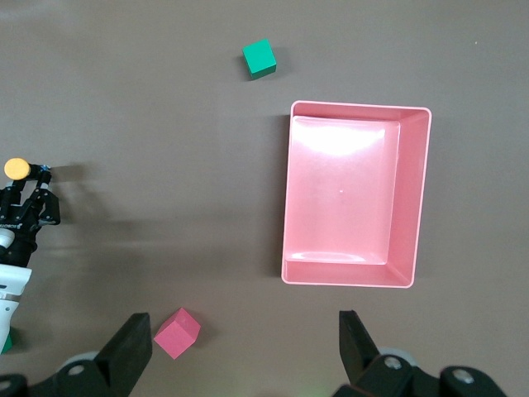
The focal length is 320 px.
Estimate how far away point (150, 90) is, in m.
0.63
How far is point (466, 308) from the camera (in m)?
0.69
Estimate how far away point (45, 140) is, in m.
0.64
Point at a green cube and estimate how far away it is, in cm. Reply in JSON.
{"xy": [258, 54], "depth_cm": 57.3}
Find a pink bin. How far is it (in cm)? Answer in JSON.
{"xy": [357, 156], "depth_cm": 64.4}
